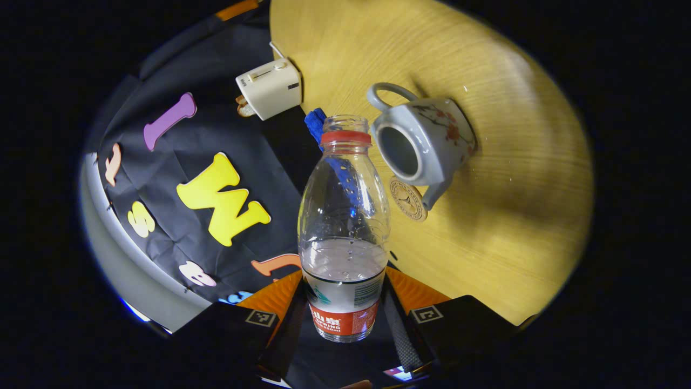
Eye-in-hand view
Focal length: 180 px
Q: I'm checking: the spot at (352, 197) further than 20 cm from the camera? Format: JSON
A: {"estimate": false}
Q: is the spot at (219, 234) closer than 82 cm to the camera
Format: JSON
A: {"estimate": true}
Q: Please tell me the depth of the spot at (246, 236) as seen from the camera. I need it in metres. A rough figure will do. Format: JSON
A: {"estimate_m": 0.60}
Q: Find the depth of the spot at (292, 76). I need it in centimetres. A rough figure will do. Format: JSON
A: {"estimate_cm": 29}
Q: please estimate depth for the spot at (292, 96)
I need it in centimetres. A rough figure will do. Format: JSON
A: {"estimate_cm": 36}
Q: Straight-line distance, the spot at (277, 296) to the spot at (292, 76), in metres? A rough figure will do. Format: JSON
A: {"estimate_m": 0.44}
